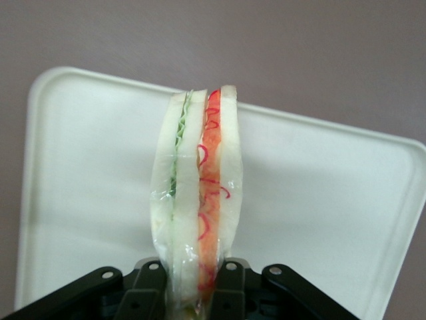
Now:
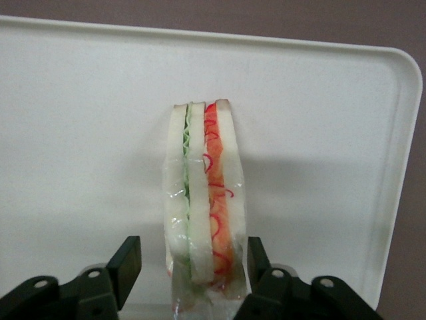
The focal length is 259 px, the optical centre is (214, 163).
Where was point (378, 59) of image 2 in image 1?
[401, 145]
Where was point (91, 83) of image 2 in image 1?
[155, 133]
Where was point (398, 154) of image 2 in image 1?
[406, 225]
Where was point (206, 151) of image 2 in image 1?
moved
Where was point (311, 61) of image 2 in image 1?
[345, 140]
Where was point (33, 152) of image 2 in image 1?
[93, 185]
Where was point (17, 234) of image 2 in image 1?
[65, 254]
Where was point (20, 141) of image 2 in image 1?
[83, 174]
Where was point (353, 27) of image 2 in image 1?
[384, 116]
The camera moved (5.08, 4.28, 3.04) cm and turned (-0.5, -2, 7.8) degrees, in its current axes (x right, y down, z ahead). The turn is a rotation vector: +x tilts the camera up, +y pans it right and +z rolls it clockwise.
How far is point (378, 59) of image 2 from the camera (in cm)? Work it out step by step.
Match in image 1: (401, 145)
Lens distortion: small
Corrected for the turn = (401, 145) rotated by (0.5, 2, -7.8) degrees = (411, 116)
Parallax in y = 116 − 59 = 57 px
Pixels from centre = 116 − 163 = -47 px
Depth = (focal length × move down − pixels from centre × move ahead) ÷ parallax = (259 × 4.28 − (-47) × 3.04) ÷ 57 = (1108.52 − (-142.88)) ÷ 57 = 1251.4 ÷ 57 = 22.0 cm
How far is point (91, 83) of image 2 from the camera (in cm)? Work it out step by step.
Match in image 1: (155, 133)
Lens distortion: small
Corrected for the turn = (155, 133) rotated by (0.5, 2, -7.8) degrees = (161, 139)
Parallax in x = 161 − 91 = 70 px
Pixels from centre = 161 − 214 = -53 px
Depth = (focal length × move right − pixels from centre × move ahead) ÷ parallax = (259 × 5.08 − (-53) × 3.04) ÷ 70 = (1315.72 − (-161.12)) ÷ 70 = 1476.84 ÷ 70 = 21.1 cm
